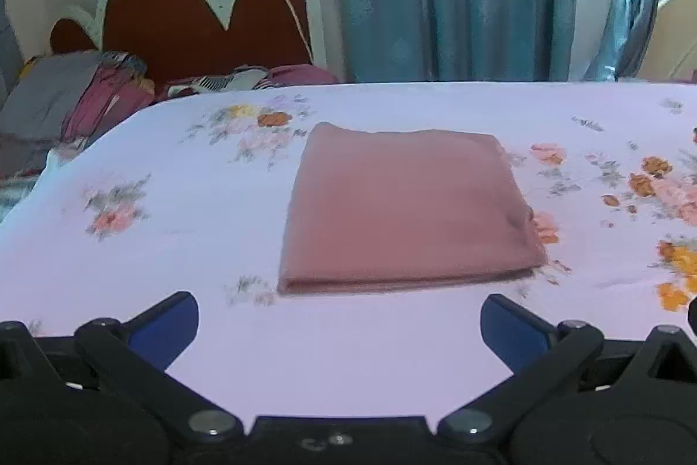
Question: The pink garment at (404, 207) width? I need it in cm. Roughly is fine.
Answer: 25cm

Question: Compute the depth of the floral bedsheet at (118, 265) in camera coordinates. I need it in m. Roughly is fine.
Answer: 0.44m

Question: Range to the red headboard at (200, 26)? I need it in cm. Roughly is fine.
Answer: 158cm

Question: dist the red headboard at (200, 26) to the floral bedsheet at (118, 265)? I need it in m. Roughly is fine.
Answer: 1.41m

